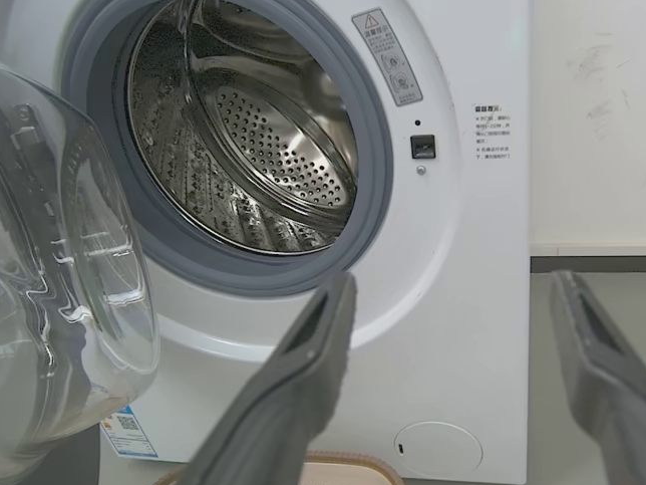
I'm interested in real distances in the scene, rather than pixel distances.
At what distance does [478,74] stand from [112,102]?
1.330 feet

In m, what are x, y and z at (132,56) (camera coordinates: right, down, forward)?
(-0.198, -0.198, 0.590)

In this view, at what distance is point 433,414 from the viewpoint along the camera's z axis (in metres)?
0.586

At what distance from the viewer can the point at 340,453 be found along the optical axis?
22.59 inches

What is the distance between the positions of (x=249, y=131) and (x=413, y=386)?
1.869ft

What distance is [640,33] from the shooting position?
812 millimetres

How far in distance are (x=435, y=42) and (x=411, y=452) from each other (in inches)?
19.64

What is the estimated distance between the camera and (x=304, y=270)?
568 mm

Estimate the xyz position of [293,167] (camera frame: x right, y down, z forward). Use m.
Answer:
(-0.051, -0.138, 0.953)

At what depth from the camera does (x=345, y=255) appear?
539mm

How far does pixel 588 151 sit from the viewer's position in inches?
36.70

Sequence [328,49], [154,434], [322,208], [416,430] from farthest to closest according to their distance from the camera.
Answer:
[322,208] > [154,434] > [416,430] > [328,49]

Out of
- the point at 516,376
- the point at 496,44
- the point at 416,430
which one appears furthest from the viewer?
the point at 416,430

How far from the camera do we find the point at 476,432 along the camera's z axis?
57.9 centimetres

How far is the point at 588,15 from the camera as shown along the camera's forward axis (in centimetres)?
83.2

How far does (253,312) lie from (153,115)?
1.289 ft

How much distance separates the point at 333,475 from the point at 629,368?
57.2cm

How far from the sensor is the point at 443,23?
0.385 m

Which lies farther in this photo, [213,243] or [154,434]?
[154,434]

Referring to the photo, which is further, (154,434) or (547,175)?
(547,175)

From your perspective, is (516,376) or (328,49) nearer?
(328,49)

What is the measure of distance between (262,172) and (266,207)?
77 mm

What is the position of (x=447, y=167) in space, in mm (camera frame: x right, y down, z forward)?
(115, -71, 452)
